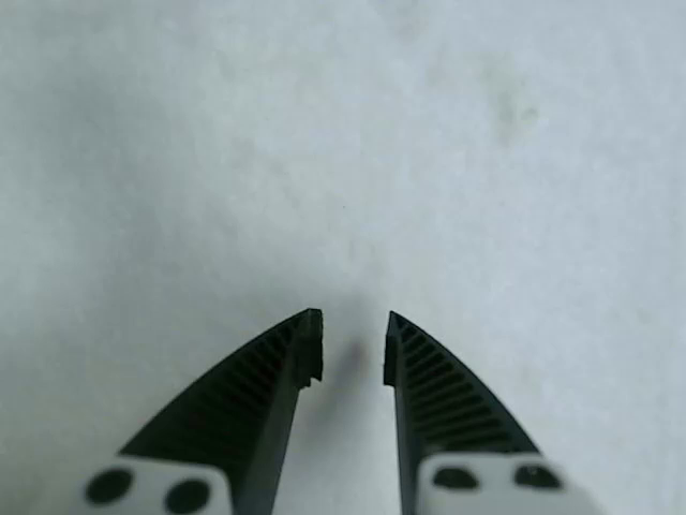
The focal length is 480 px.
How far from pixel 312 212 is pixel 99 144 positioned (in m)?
0.066

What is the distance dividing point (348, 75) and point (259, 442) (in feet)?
0.346

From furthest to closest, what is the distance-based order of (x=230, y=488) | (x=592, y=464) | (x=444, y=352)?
(x=592, y=464) → (x=444, y=352) → (x=230, y=488)

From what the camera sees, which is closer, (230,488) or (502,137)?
(230,488)

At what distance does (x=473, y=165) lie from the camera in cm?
14.0

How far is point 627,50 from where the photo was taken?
0.142 metres

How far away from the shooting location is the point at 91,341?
0.138 m

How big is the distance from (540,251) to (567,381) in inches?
1.44

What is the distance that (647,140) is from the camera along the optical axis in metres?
0.139

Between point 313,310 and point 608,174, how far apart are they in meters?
0.092

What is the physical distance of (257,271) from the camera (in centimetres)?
13.9

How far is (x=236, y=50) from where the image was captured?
144 mm

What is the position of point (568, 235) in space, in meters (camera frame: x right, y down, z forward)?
(0.061, -0.006, 0.138)

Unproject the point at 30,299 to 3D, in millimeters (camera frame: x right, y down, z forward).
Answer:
(-92, 12, 139)

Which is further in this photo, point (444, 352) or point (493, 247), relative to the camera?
point (493, 247)

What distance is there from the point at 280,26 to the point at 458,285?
9.3 cm

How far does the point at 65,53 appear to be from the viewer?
0.145m

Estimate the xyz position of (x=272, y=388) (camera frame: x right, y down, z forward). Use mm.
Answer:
(-16, 27, 98)

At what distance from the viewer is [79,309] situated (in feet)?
0.454

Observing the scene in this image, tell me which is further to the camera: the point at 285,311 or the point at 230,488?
the point at 285,311

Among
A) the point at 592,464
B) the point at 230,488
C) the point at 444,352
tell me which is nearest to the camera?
the point at 230,488

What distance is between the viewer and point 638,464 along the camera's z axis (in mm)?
132

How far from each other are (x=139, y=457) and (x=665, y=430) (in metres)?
0.132
